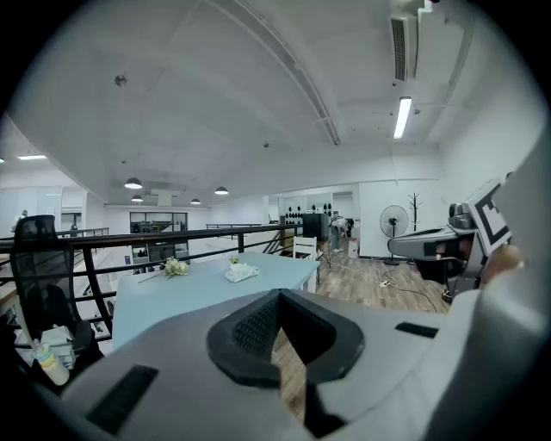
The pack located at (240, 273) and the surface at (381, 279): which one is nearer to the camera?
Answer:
Going with the pack located at (240, 273).
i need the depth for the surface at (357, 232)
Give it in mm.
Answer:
Roughly 4086 mm from the viewpoint.
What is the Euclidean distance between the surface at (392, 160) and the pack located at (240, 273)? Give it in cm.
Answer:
Looks like 421.6 cm.
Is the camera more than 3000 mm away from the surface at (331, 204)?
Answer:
yes
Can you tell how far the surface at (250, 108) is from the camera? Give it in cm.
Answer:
220.0 cm, roughly.
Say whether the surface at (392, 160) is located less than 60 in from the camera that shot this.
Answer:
no
